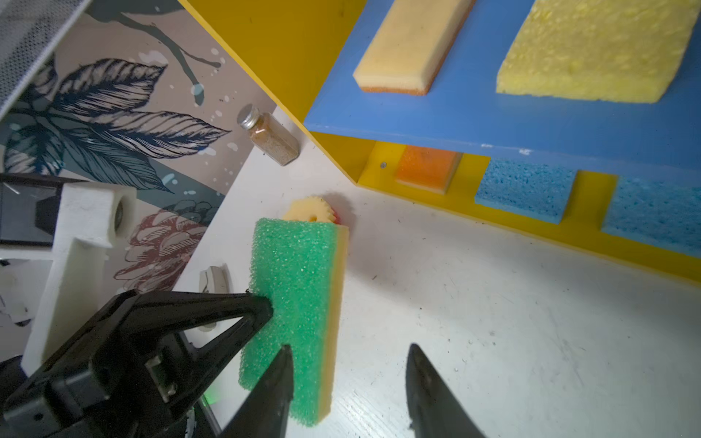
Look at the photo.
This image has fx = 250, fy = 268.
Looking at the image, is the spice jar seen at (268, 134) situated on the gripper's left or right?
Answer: left
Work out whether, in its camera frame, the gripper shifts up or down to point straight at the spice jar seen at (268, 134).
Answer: up
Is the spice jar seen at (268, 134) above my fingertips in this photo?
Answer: yes
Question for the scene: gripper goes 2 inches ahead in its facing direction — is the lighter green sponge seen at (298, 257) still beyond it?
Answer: yes
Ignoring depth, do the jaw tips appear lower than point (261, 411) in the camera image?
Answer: no
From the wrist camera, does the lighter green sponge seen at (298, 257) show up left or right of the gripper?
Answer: left
